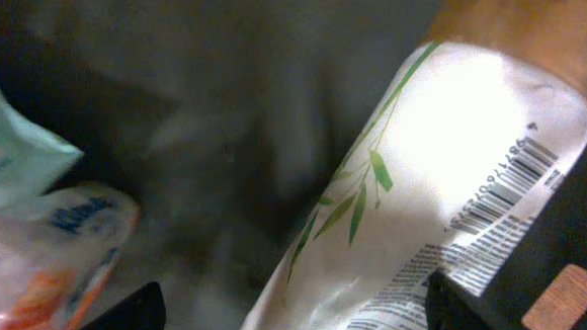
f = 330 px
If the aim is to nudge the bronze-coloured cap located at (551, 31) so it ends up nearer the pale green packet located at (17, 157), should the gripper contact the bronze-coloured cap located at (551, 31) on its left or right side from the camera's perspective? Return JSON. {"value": "right"}
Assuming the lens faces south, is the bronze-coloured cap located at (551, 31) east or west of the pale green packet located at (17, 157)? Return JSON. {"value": "west"}
